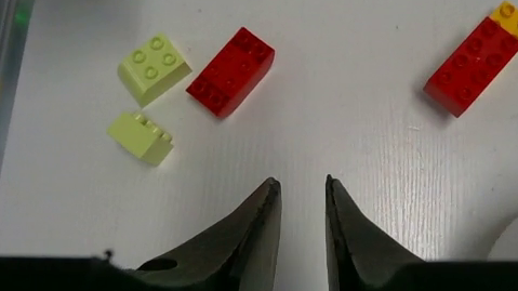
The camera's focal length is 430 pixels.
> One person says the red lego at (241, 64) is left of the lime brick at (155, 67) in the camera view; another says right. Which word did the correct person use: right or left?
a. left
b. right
b
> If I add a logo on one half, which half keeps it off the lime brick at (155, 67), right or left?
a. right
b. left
a
